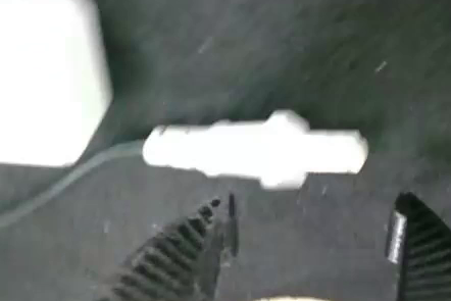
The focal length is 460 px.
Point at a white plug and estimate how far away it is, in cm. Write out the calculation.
Location: (276, 151)
Edges: (143, 149), (367, 149)
Span in the image = 367 - 143 = 224 px
Actual span: about 6.0 cm
Distance = focal length * actual span / span in the image = 460 * 6.0 / 224 = 12.3 cm
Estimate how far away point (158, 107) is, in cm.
11.8
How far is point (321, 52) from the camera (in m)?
0.103
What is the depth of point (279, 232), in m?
0.150
